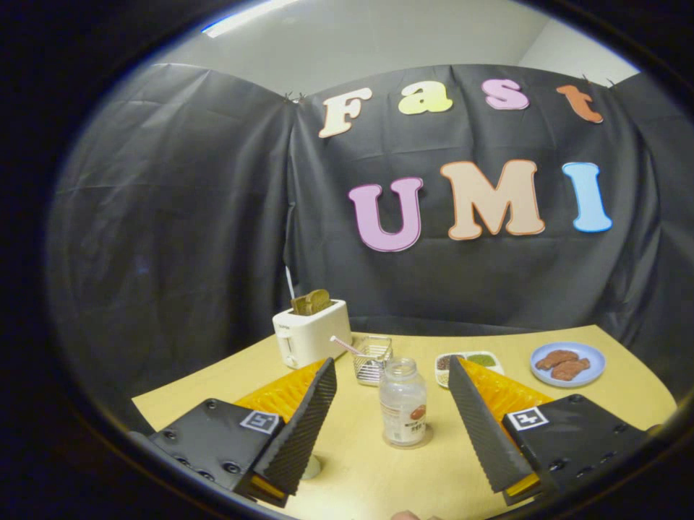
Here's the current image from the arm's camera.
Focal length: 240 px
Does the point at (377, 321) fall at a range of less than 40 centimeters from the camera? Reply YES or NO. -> NO
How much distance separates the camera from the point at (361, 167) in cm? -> 92.1
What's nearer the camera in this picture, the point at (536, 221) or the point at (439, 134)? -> point at (536, 221)
